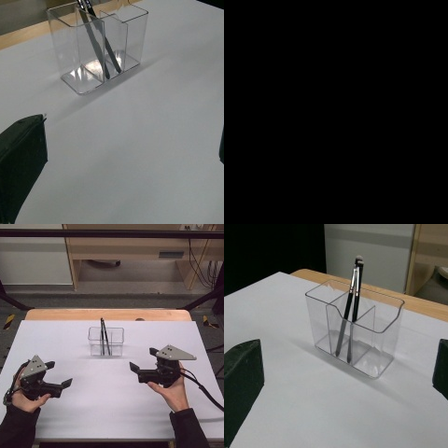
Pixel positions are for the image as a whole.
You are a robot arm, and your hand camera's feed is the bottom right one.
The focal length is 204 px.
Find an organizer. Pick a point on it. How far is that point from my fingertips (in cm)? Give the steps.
Where the fingertips would meet: at (345, 347), depth ≈ 11.2 cm
Organizer: at (380, 336), depth ≈ 24.0 cm
Ahead = object depth - fingertip depth = 24.0 - 11.2 = 12.8 cm
Right of the fingertips ≈ 5.1 cm
Down from the fingertips ≈ -0.6 cm
Total distance = √(ahead² + right² + down²) = √(12.8² + 5.1² + (-0.6)²) = 13.8 cm
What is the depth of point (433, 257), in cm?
130.6
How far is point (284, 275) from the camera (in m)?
0.620
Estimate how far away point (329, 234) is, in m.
1.651
